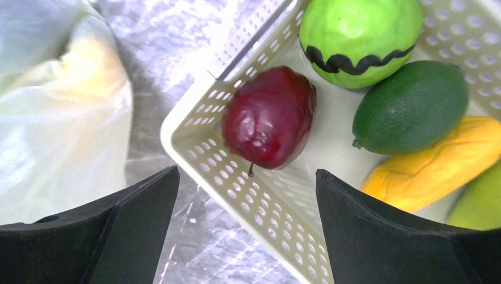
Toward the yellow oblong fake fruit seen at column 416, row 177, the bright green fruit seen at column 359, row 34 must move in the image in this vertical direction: down.
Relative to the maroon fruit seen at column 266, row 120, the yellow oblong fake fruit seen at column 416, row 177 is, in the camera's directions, 0.118 metres to the right, 0.044 metres down and 0.008 metres forward.
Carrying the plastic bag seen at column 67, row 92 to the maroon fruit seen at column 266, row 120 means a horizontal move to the right in the frame.
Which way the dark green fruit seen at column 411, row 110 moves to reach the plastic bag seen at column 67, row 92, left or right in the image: left.
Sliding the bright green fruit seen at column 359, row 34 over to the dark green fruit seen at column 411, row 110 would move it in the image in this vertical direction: down.
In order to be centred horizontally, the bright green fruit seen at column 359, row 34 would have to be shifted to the left.
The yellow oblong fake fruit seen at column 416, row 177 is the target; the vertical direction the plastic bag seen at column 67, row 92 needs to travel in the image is down.
